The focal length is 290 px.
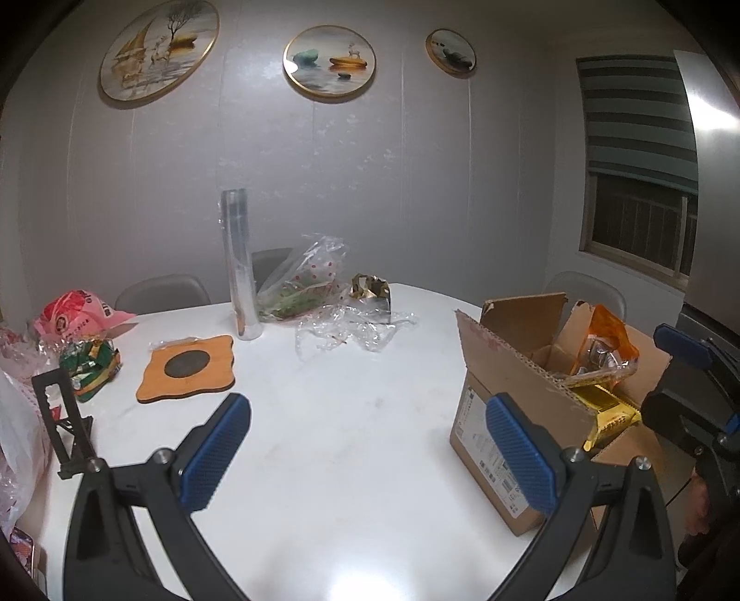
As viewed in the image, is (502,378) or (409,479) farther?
(409,479)

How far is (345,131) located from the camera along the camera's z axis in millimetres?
1016

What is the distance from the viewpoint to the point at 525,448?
0.243 feet

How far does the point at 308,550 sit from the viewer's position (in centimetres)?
18.3

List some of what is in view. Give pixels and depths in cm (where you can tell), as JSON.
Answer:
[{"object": "clear tube", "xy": [238, 264]}, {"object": "white worktop", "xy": [333, 439], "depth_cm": 31.9}, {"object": "orange bag", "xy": [601, 342], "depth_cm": 22.2}, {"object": "cardboard box", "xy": [532, 385], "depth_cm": 15.9}, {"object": "wooden coaster", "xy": [188, 369], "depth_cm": 42.0}, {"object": "white table", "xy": [352, 416], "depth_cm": 36.0}]

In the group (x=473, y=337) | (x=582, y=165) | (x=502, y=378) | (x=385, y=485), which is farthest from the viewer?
(x=582, y=165)

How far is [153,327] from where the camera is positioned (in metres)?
0.573

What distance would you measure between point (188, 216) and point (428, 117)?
1.152 meters

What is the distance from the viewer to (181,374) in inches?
15.82

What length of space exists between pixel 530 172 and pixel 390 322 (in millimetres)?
1522

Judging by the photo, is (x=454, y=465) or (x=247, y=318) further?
(x=247, y=318)

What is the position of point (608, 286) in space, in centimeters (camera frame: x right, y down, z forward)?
(88.2, -9.7, 76.3)

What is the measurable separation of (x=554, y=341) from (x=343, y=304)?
415 millimetres

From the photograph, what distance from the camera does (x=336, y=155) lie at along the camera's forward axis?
1047 millimetres

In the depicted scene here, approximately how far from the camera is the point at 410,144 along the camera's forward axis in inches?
44.24

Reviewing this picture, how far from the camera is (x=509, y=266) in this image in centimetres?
160.8

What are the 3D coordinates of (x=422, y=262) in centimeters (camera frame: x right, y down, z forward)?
(26.7, -25.0, 137.8)

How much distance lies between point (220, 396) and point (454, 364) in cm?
39.2
